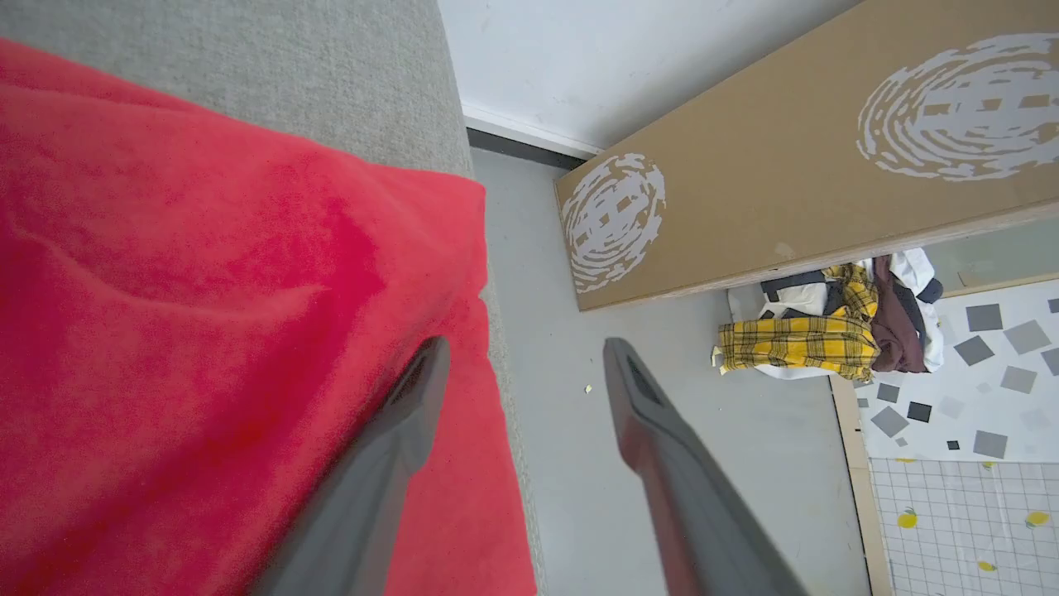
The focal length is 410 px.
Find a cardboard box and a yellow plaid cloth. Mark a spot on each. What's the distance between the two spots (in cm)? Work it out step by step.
Cardboard box: pixel (869, 147), depth ≈ 40.7 cm
Yellow plaid cloth: pixel (829, 342), depth ≈ 79.3 cm
Offset across the image ≈ 34.5 cm
Depth offset = 79.3 − 40.7 = 38.6 cm
Distance = √(offset across the image² + depth offset²) = √(34.5² + 38.6²) = 51.8 cm
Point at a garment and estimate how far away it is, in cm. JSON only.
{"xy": [895, 334], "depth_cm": 76.8}
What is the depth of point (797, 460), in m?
1.06
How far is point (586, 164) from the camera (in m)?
0.68
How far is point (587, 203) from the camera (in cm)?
67.9
